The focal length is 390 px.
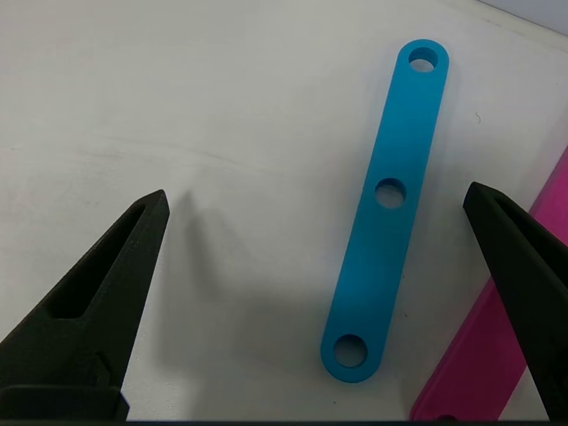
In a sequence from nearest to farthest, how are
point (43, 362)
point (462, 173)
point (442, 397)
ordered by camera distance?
1. point (43, 362)
2. point (442, 397)
3. point (462, 173)

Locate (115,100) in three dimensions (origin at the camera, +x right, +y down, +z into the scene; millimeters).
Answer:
(-67, -45, 154)

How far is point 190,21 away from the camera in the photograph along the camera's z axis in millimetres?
160

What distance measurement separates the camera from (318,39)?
150mm

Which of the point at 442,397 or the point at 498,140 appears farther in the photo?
the point at 498,140

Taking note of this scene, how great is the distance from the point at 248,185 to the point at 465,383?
0.09 meters

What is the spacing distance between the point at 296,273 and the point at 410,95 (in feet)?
0.24

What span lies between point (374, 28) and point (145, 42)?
93 millimetres

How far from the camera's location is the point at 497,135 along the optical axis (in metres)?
0.13

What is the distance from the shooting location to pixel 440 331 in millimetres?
116

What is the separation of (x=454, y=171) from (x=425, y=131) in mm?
17

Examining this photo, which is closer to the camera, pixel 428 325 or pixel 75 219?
pixel 428 325

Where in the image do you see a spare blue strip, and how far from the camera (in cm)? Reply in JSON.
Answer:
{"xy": [387, 219], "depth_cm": 12.1}

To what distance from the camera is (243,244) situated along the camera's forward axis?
0.13m

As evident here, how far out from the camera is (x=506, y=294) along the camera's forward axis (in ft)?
0.33

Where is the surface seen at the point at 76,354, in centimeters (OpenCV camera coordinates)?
(-3.8, 2.6, 7.0)

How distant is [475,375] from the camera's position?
10.8 cm

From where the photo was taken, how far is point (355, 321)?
0.11m
